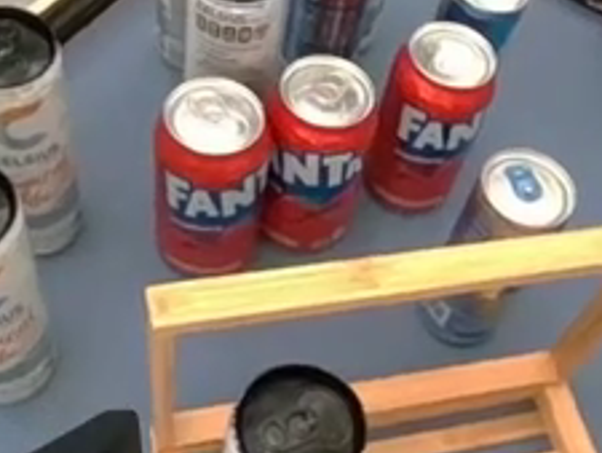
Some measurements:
1. Is the spot at pixel <218, 132> out past 10 inches from the camera?
yes
2. What's the depth of the spot at pixel <453, 92> in this frame? Tell me briefly.
About 20.5 inches from the camera.
3. At what distance from the camera does the spot at pixel <311, 344> appear? Tell me briefly.
Around 21.2 inches.
